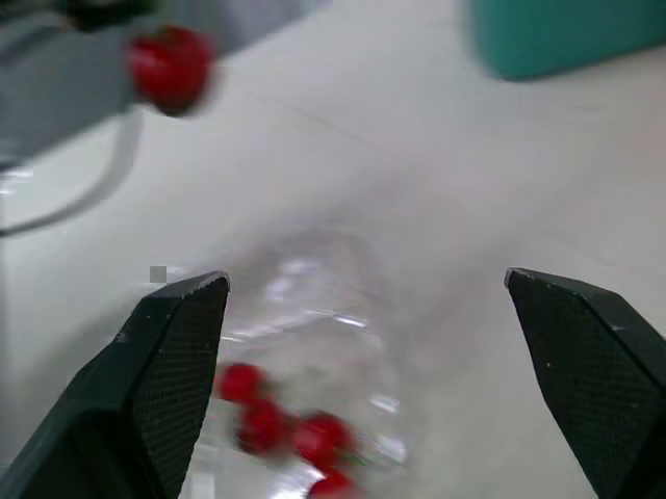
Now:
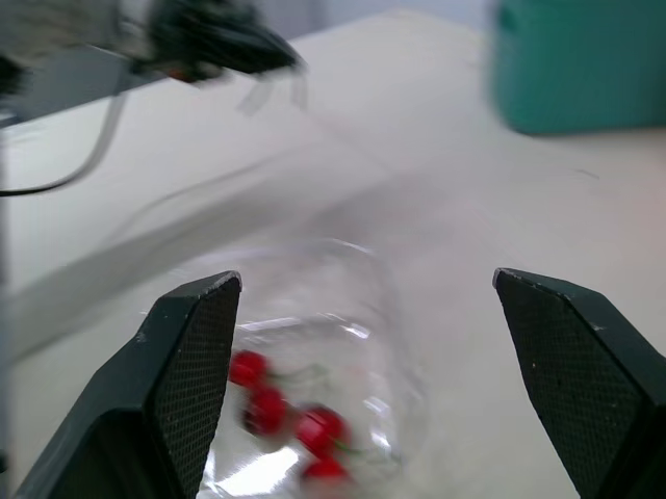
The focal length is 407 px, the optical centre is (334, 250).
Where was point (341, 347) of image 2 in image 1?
[338, 344]
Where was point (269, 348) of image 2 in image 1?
[261, 355]
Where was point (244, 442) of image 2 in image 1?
[239, 463]
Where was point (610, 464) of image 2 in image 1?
on the gripper
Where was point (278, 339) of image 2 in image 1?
[271, 345]
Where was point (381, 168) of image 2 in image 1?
[364, 147]
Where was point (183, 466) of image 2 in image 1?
on the gripper
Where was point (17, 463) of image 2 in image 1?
out of view
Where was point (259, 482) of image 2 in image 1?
out of view
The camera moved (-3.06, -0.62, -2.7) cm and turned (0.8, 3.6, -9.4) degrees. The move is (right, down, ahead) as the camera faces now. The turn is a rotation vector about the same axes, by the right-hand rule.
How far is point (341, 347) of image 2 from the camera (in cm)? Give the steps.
Match in image 1: (338, 344)
Lens distortion: small
With the camera's turn undone = (338, 344) rotated by (-0.8, -3.6, 9.4) degrees = (297, 348)
Parallax in x = 297 - 341 = -44 px
Pixels from centre = 297 - 334 = -37 px
Depth = (focal length · move right - pixels from centre · move ahead) / parallax = (407 · (-3.06) - (-37) · (-2.7)) / (-44) = (-1245.42 - 99.9) / (-44) = -1345.32 / (-44) = 30.6 cm
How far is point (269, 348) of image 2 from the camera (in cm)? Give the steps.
Match in image 1: (261, 355)
Lens distortion: small
With the camera's turn undone = (261, 355) rotated by (-0.8, -3.6, 9.4) degrees = (217, 347)
Parallax in x = 217 - 269 = -52 px
Pixels from centre = 217 - 334 = -117 px
Depth = (focal length · move right - pixels from centre · move ahead) / parallax = (407 · (-3.06) - (-117) · (-2.7)) / (-52) = (-1245.42 - 315.9) / (-52) = -1561.32 / (-52) = 30.0 cm
